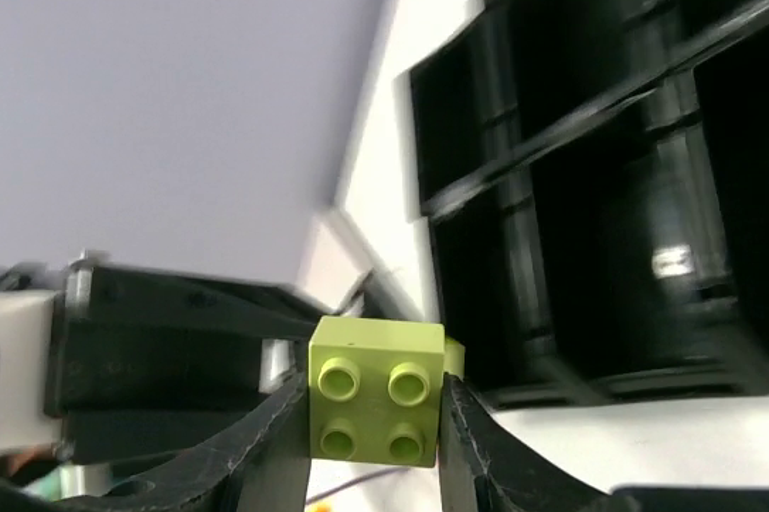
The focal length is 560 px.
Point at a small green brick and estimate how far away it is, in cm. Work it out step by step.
Location: (374, 368)
Endpoints: (368, 461), (379, 320)
Apparent span = √((379 − 368)² + (461 − 320)²) = 141 px
Physical span ≈ 4.0 cm
Distance from the camera = focal length × physical span / apparent span = 560 × 4.0 / 141 = 15.9 cm
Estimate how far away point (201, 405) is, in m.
0.24
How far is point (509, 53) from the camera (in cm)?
39.0
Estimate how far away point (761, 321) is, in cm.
27.0
